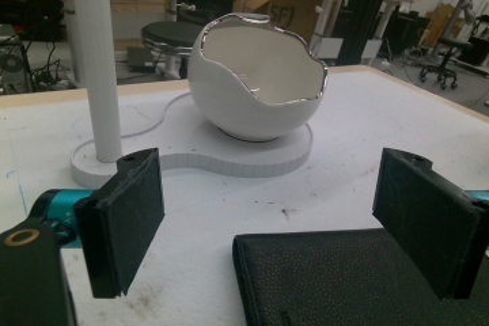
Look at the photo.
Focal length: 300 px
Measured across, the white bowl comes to 122 mm.
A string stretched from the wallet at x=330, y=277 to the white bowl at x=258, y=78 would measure 240 mm.
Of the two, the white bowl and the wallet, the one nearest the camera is the wallet.
